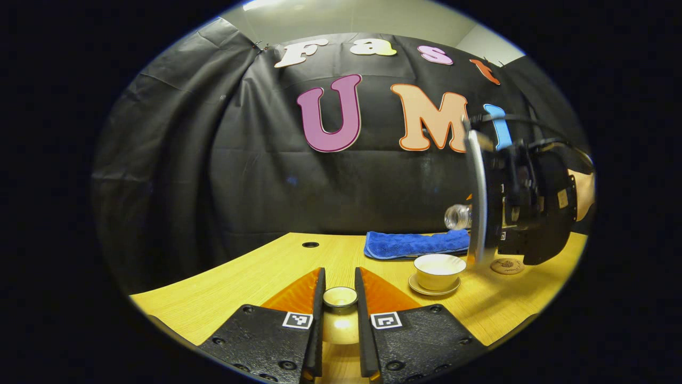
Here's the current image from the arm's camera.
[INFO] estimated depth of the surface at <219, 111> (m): 0.472
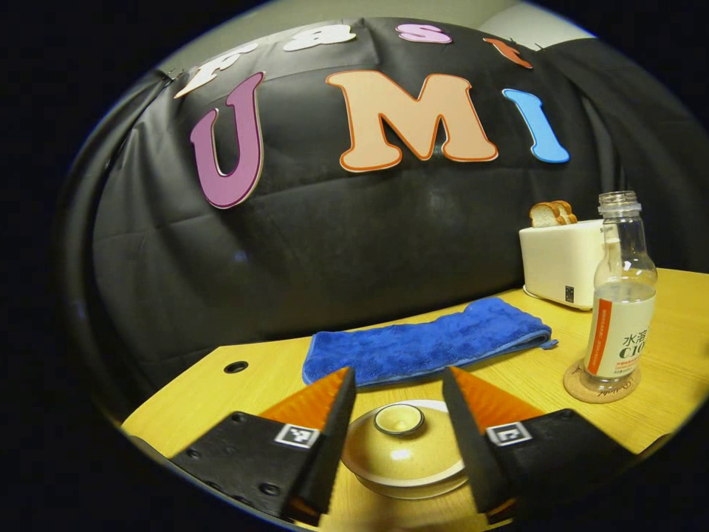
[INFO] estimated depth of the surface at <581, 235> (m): 0.217
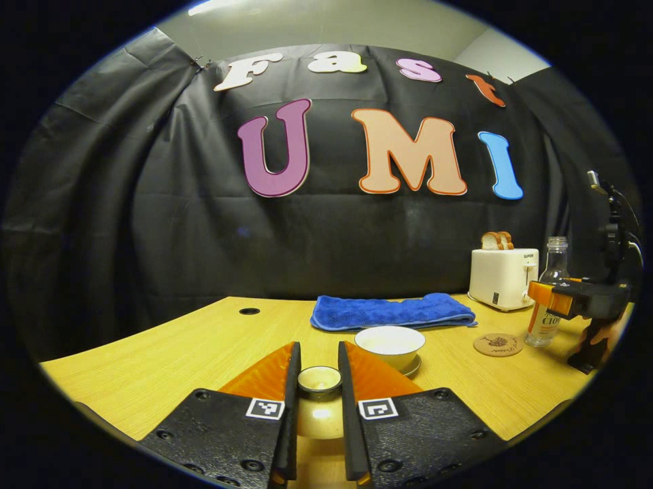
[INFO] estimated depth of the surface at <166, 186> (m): 0.522
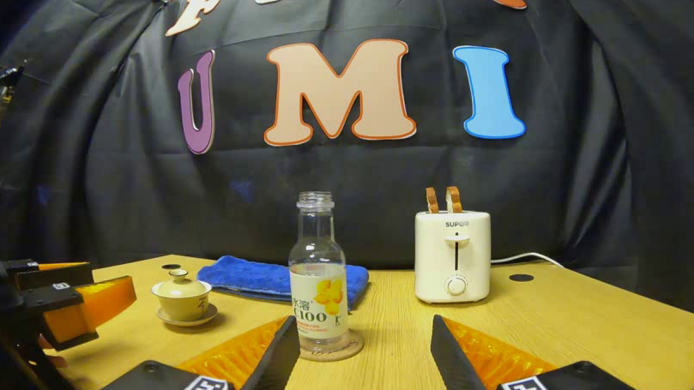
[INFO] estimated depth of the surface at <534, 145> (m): 0.582
